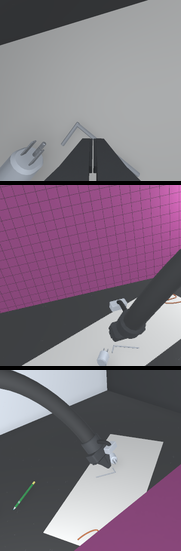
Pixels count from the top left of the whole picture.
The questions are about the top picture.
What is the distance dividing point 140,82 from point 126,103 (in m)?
0.031

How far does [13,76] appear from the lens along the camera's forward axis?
165 millimetres

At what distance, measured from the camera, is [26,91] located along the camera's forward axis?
0.514 ft

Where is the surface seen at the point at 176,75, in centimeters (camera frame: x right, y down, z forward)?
(10.0, -1.8, 12.7)

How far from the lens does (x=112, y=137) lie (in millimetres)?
125

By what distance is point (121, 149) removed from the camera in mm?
121

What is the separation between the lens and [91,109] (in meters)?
0.136

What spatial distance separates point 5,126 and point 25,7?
19.0 cm

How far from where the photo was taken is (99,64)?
0.147 metres

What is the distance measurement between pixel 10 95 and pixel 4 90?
12mm

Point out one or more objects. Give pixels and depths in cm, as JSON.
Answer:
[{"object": "charger", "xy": [19, 167], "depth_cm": 10.1}, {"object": "hex key", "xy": [93, 136], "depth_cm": 12.5}]

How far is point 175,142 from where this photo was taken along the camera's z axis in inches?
4.46

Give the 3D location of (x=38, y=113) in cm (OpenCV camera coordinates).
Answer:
(-6.6, 3.0, 14.7)

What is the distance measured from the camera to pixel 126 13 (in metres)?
0.155
